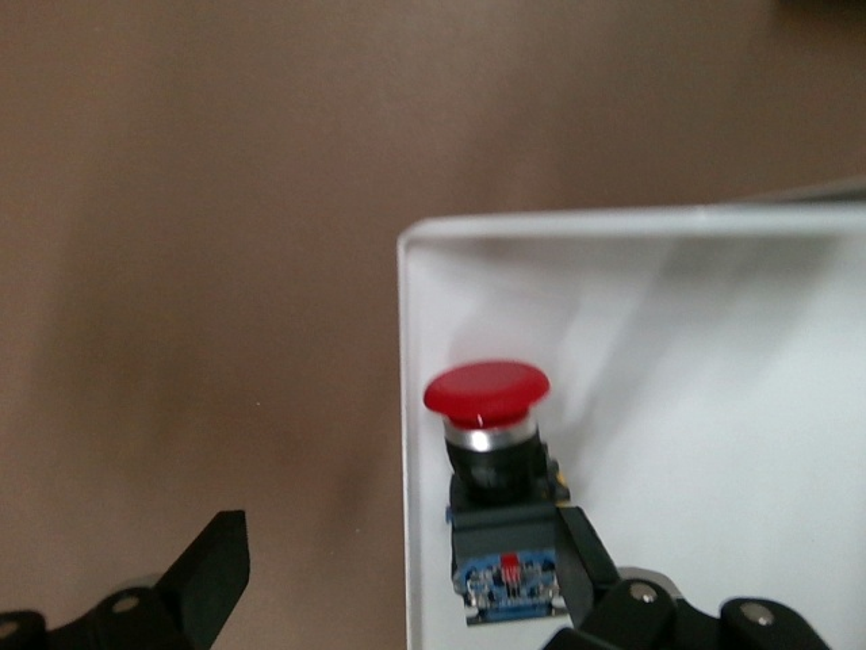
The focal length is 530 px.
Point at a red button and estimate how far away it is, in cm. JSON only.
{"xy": [485, 393], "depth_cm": 15.7}
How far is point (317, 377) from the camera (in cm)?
34.3
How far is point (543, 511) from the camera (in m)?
0.16
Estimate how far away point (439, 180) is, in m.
0.32
